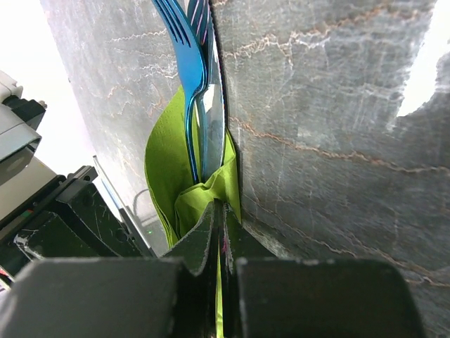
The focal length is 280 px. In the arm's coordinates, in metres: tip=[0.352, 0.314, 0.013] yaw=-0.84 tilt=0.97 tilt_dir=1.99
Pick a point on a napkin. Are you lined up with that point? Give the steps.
Napkin: pixel (207, 193)
Going straight down, the gripper lands at: (227, 204)
Offset right in the picture ≈ -0.002 m
Offset up in the picture ≈ 0.011 m
Picture right, in the arm's axes = (cos(yaw), sin(yaw)) = (cos(-0.84), sin(-0.84)) = (0.667, -0.745)
Picture up, in the arm's axes = (-sin(yaw), cos(yaw)) = (0.745, 0.667)
Move = offset right * picture right + offset up * picture up = -0.002 * (0.667, -0.745) + 0.011 * (0.745, 0.667) = (0.007, 0.009) m
New position = tip + move = (0.352, 0.314) + (0.007, 0.009) = (0.359, 0.323) m
Distance to move = sqrt(0.007^2 + 0.009^2) = 0.011 m
Lined up (within 0.02 m)? 0.011 < 0.02, so yes
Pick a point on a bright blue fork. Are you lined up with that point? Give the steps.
Bright blue fork: pixel (183, 63)
Going straight down, the gripper lands at: (227, 204)
Offset right in the picture ≈ -0.022 m
Offset up in the picture ≈ 0.071 m
Picture right, in the arm's axes = (cos(yaw), sin(yaw)) = (cos(-0.84), sin(-0.84)) = (0.667, -0.745)
Picture up, in the arm's axes = (-sin(yaw), cos(yaw)) = (0.745, 0.667)
Move = offset right * picture right + offset up * picture up = -0.022 * (0.667, -0.745) + 0.071 * (0.745, 0.667) = (0.038, 0.064) m
New position = tip + move = (0.352, 0.314) + (0.038, 0.064) = (0.390, 0.378) m
Distance to move = sqrt(0.038^2 + 0.064^2) = 0.074 m
Lined up (within 0.02 m)? 0.074 >= 0.02, so no
